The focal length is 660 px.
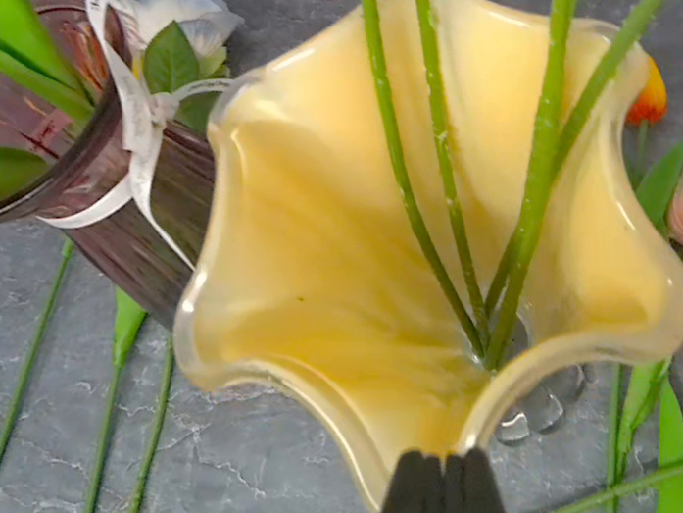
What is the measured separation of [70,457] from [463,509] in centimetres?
42.1

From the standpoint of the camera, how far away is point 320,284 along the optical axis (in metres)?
0.234

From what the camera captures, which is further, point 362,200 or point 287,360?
point 362,200

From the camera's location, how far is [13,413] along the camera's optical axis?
0.481 m

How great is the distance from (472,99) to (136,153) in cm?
14.2

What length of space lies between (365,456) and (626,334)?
0.221 feet

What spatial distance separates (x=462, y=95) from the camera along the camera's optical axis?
0.735 ft

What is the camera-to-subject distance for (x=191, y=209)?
0.327 meters

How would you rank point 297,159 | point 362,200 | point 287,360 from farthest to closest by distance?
point 362,200
point 297,159
point 287,360

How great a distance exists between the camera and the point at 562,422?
0.365m

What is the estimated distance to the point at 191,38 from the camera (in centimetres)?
45.8

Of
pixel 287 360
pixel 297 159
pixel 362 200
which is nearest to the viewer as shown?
pixel 287 360

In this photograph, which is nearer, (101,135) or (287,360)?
(287,360)

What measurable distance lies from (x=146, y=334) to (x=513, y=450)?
0.245 metres

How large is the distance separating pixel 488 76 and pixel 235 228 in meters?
0.091

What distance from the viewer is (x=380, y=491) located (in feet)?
0.550

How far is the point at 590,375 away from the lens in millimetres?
367

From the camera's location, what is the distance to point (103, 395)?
0.464 meters

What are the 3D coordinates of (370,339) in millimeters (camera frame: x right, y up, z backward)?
(12, -26, -246)

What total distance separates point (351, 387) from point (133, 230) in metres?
0.162

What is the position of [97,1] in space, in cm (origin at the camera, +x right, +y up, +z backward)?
(-8.9, 8.9, -24.4)

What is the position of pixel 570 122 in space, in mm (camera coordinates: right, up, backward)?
(73, 40, -197)
